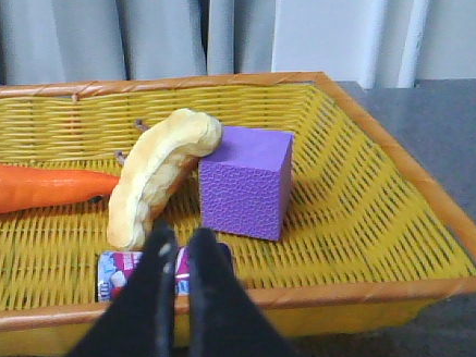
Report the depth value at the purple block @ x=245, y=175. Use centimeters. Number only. 37.4
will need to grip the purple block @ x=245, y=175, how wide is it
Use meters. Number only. 0.068
